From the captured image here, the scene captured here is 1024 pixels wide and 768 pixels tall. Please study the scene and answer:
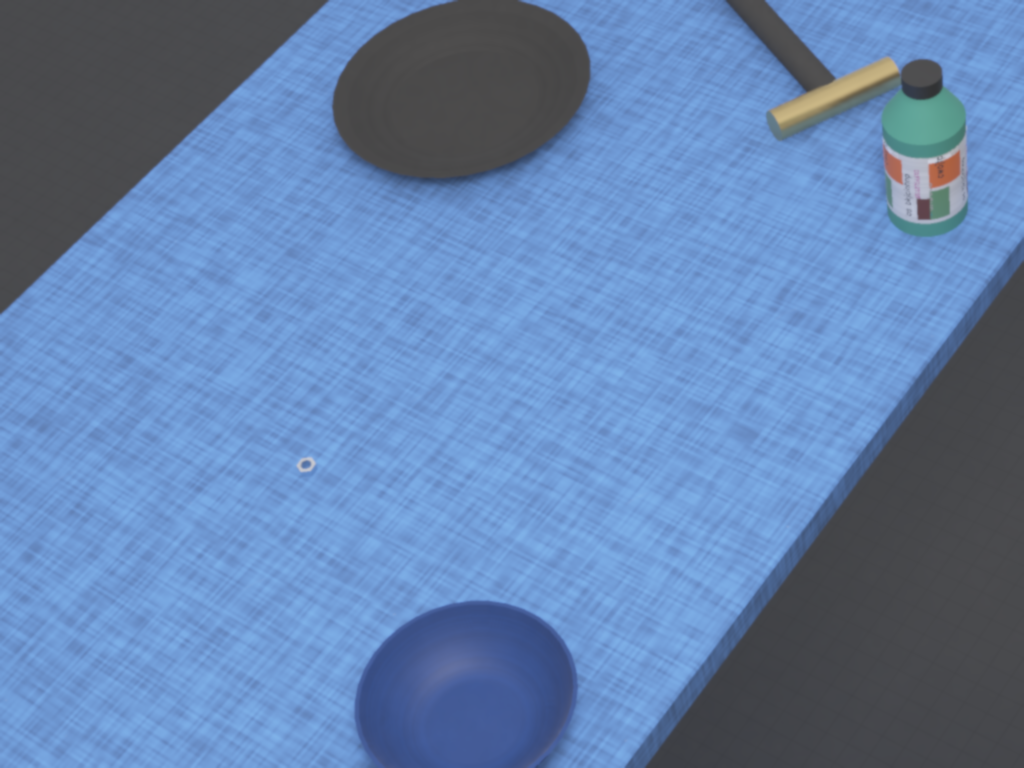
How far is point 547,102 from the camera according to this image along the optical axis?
183.9cm

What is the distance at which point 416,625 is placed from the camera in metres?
1.48

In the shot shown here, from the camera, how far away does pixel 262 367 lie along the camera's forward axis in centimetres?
171.1

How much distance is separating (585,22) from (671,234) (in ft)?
0.90

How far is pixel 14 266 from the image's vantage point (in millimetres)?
3179

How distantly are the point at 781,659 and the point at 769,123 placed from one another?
0.92 m

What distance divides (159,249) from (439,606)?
45.9cm

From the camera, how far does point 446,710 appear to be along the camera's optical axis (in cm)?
147.2

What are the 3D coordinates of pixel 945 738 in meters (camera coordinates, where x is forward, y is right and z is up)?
(2.422, 0.479, -0.391)

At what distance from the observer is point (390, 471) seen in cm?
162.0

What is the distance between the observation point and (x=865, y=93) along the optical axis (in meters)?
1.77

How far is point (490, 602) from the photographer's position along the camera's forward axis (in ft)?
4.86

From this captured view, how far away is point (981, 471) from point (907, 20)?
935mm

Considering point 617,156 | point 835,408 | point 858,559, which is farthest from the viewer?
point 858,559

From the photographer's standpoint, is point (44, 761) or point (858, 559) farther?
point (858, 559)

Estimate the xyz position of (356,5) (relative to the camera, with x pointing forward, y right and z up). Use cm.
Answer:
(197.9, -14.0, 34.2)

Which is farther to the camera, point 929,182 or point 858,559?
point 858,559
